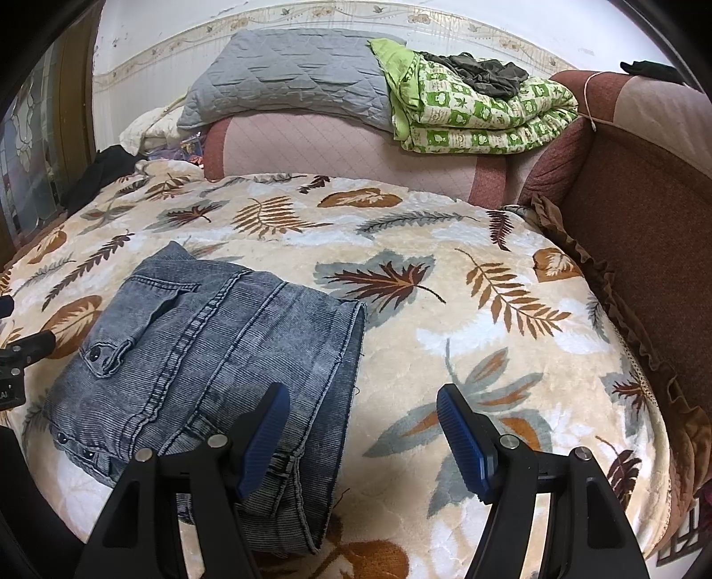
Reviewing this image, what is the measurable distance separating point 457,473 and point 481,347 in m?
0.13

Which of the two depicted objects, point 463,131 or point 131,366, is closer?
point 131,366

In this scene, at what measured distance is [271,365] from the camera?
0.17m

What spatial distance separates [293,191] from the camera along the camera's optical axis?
498mm

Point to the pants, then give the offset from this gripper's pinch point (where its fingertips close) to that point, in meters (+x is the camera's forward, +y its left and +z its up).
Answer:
(213,356), offset (0.028, 0.096, 0.009)

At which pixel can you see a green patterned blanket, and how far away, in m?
(480, 116), 0.396 m

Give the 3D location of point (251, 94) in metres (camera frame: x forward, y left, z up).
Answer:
(0.462, 0.266, 0.533)

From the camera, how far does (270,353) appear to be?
0.17 m

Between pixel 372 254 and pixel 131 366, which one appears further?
pixel 372 254

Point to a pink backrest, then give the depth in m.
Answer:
(338, 156), 0.557 m

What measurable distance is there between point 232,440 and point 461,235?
42.3cm

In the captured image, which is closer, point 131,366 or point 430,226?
point 131,366

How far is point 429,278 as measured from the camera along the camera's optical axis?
1.062 ft

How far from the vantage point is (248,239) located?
355 mm

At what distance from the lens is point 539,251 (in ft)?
1.42

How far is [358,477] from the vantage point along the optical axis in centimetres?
15.6

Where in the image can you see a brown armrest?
(631, 214)

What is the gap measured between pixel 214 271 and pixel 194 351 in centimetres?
10.3

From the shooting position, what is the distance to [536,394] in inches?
8.31

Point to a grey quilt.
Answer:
[289, 76]

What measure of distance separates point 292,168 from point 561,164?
2.224 ft

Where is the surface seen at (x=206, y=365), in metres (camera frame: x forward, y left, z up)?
(0.152, 0.098, -0.033)
